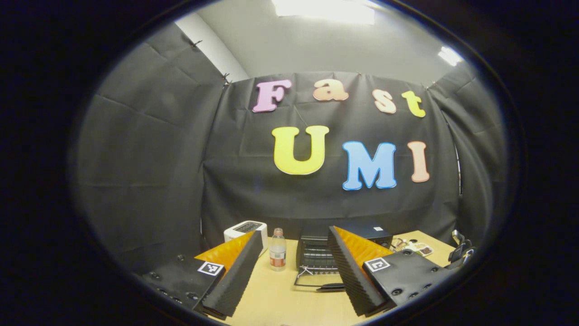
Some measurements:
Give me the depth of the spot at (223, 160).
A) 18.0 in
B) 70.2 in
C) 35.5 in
C
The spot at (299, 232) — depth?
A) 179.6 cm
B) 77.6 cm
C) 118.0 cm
B
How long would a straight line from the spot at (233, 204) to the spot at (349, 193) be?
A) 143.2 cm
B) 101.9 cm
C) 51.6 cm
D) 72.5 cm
D
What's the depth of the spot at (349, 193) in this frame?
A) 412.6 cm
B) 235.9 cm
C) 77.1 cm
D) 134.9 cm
C
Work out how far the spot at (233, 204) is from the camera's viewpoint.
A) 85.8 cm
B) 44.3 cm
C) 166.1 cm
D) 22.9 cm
A
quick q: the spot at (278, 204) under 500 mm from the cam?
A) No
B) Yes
A
